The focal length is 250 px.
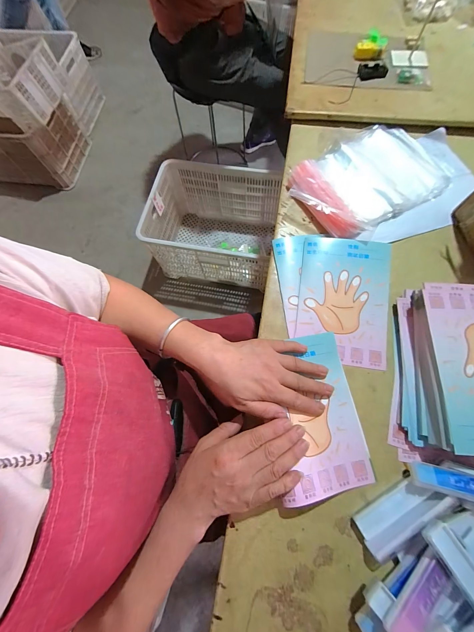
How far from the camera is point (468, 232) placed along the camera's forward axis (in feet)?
1.378

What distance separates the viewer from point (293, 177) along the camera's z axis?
1.564ft

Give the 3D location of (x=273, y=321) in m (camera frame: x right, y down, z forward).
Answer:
(0.060, 0.009, 0.411)

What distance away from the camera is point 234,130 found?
1741mm

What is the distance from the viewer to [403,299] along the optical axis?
1.309 ft

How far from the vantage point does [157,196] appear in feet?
3.603

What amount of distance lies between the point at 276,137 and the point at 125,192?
982mm

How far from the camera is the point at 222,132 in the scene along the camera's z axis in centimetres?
174.4

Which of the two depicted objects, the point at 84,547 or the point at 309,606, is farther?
the point at 309,606

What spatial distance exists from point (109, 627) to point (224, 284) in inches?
44.02

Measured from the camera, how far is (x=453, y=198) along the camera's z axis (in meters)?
0.473

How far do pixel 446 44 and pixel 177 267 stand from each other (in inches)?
42.96

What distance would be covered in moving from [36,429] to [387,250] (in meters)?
0.508

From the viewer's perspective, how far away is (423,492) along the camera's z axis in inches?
12.51

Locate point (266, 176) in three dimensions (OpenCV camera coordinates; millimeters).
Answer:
(131, -611, 1093)

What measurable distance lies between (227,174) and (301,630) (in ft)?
4.290

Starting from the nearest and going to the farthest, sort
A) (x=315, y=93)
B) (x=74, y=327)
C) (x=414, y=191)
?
(x=74, y=327) → (x=414, y=191) → (x=315, y=93)

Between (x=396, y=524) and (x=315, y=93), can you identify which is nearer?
(x=396, y=524)

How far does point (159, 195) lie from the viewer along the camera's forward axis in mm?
1114

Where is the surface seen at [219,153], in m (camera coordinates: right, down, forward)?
(-0.113, -1.050, 1.604)

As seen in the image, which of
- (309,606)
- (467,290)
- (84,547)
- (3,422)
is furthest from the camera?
(467,290)

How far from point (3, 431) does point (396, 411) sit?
43.7 centimetres

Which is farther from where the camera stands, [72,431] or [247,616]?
[247,616]
